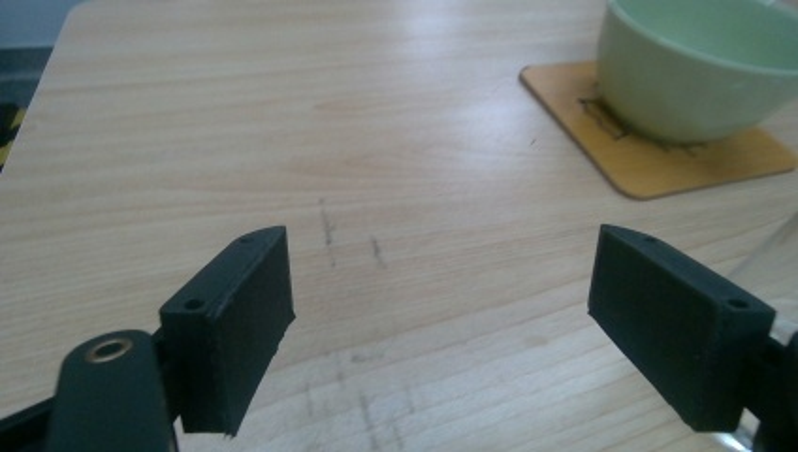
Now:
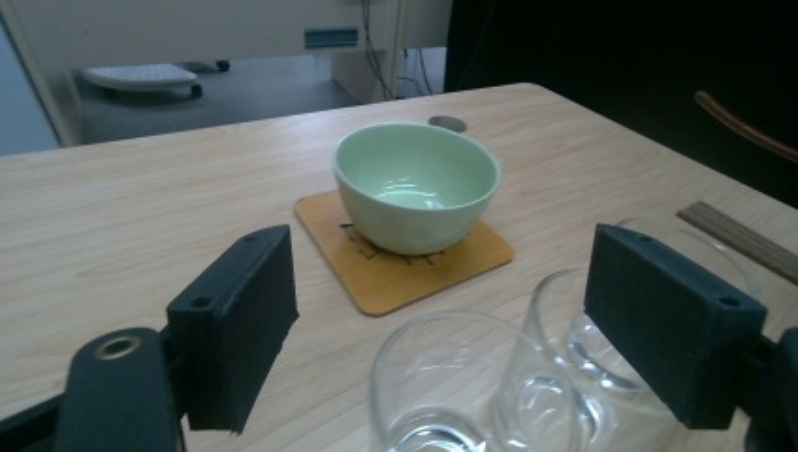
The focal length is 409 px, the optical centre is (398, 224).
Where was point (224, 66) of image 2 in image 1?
out of view
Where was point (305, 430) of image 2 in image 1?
[580, 297]
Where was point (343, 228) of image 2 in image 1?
[581, 104]
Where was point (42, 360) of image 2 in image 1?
[302, 177]
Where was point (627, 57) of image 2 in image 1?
out of view
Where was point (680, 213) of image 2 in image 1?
out of view
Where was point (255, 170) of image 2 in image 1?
[467, 33]
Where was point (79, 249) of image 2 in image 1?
[311, 84]
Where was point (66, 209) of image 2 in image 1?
[290, 46]
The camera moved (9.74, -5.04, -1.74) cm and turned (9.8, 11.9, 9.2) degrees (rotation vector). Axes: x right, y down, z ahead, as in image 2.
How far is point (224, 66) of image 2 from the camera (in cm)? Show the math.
Same point in image 1: out of view, so can't triangulate
Depth by eye ≈ 207.7 cm
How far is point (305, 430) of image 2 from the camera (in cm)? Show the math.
Same point in image 1: (580, 297)
Lens distortion: small
With the camera's turn undone = (580, 297) rotated by (-9.8, -11.9, -9.2) degrees = (505, 341)
Disparity in x = 505 − 305 = 200 px
Pixels from centre = 505 − 398 = 107 px
Depth = (focal length × move right − pixels from centre × move ahead) ÷ disparity = (409 × 9.74 − 107 × (-1.74)) ÷ 200 = (3983.66 − (-186.18)) ÷ 200 = 4169.84 ÷ 200 = 20.8 cm
